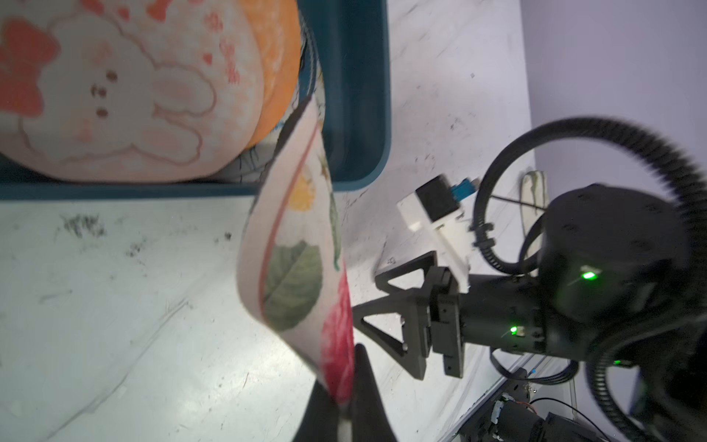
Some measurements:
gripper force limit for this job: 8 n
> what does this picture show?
a close-up view from a gripper holding a flowery piece of cloth above a white marbled table, with a teal bin and another black robot arm nearby.
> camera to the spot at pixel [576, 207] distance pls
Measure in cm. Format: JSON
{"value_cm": 15.9}
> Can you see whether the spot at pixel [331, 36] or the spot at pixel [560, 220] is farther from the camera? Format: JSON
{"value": "spot at pixel [331, 36]"}
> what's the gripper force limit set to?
8 n
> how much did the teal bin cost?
i can't tell its price from a photo.
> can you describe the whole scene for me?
a gripper at the bottom of the view is holding a strip of floral-patterned fabric over a white marble-look table. at the top left there's a dark teal bin with a pale pink bunny-shaped design on a round item and something orange behind it. on the right, a black robot arm with a two-finger gripper, ribbed cables and green lights reaches over the table.
